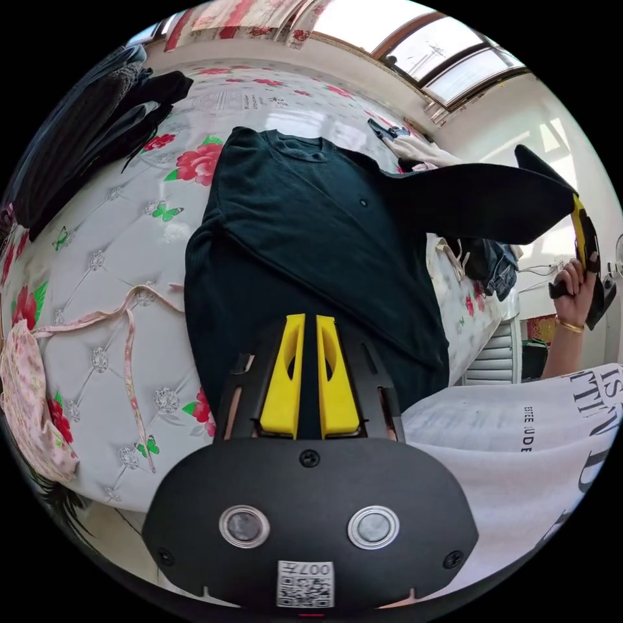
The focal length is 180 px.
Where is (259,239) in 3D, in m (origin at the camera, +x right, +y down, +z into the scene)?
(-0.078, -0.113, 0.245)

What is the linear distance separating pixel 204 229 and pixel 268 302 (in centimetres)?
13.2

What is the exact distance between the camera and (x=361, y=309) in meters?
0.293

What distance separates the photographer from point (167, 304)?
0.193 metres

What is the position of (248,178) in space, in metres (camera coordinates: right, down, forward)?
(-0.112, -0.238, 0.249)

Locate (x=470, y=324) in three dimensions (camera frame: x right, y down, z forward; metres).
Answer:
(0.571, 0.028, 0.515)

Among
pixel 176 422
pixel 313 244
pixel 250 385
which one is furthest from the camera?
pixel 313 244

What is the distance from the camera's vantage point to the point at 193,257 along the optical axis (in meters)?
0.185

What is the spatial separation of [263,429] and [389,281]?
337 millimetres

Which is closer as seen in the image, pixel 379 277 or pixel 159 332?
pixel 159 332

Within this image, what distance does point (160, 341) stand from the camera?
0.598 ft

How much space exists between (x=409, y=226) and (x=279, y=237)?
34.3 cm

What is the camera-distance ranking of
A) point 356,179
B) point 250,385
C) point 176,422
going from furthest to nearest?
point 356,179 > point 176,422 > point 250,385

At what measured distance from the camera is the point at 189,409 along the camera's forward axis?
0.597ft

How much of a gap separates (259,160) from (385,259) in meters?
0.315

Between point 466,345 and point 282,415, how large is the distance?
0.670 m

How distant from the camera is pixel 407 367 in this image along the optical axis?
1.059ft

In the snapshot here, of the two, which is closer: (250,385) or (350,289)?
(250,385)

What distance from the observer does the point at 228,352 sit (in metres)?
0.210

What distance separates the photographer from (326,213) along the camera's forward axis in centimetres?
30.4

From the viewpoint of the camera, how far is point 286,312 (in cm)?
25.1

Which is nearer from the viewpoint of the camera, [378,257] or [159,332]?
[159,332]

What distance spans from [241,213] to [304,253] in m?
0.115
